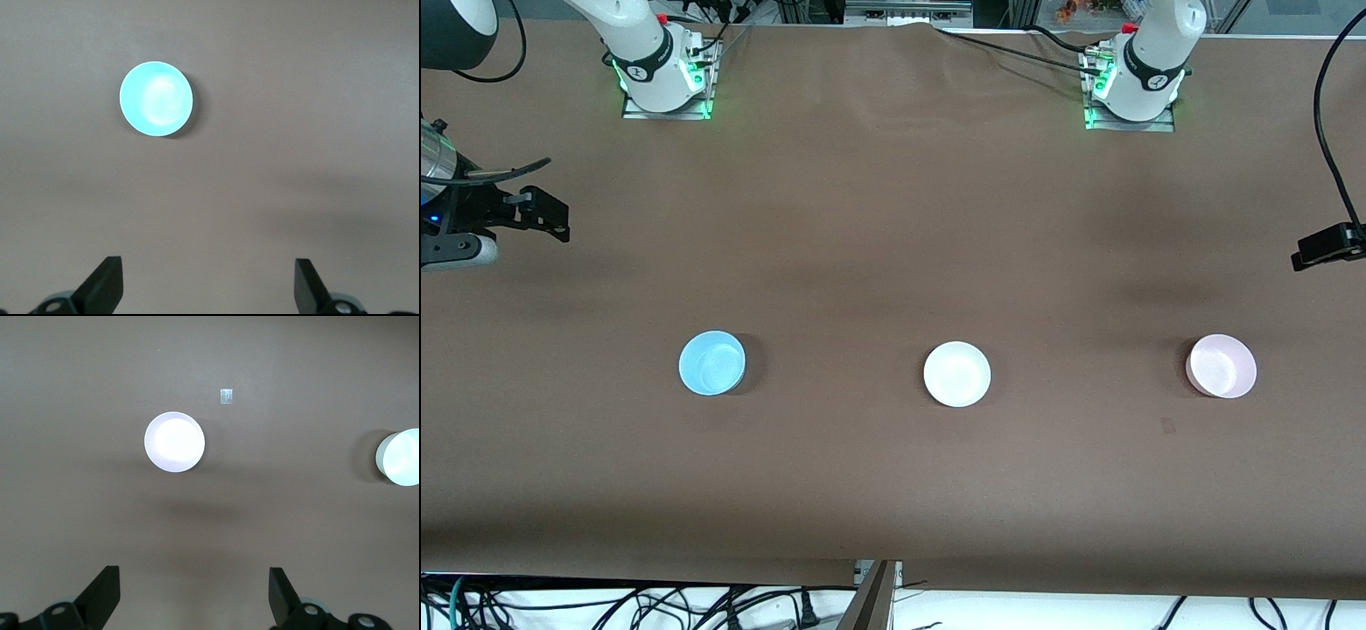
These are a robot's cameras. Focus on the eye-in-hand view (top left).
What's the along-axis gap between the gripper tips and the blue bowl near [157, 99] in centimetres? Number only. 36.6
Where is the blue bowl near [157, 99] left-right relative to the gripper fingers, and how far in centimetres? 11.4 left
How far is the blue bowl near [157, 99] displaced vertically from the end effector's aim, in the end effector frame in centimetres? 12.2 up
